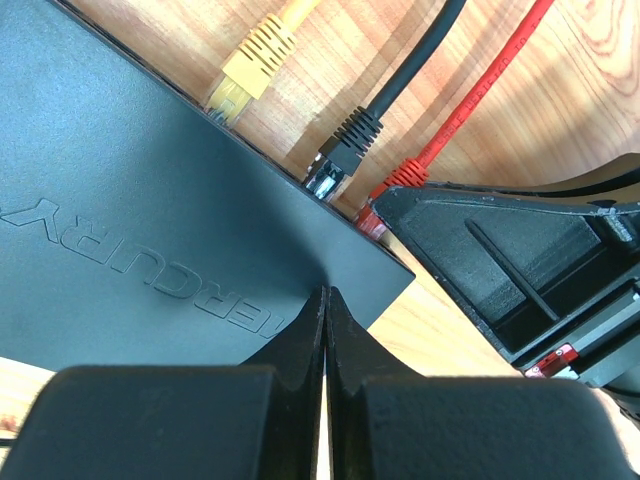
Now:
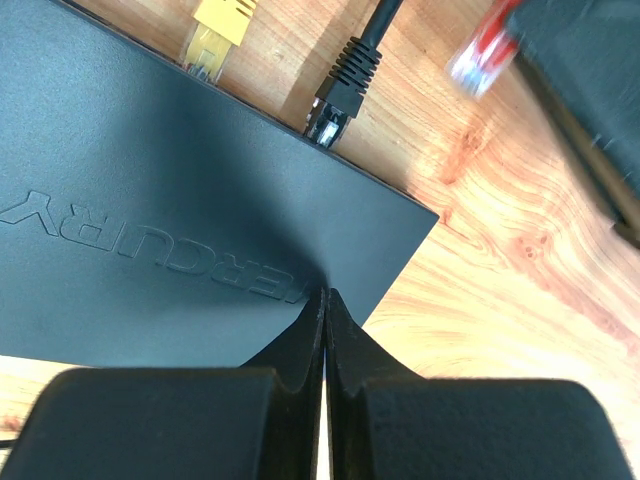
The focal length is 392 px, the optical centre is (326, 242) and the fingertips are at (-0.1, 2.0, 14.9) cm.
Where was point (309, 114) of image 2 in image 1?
[310, 166]
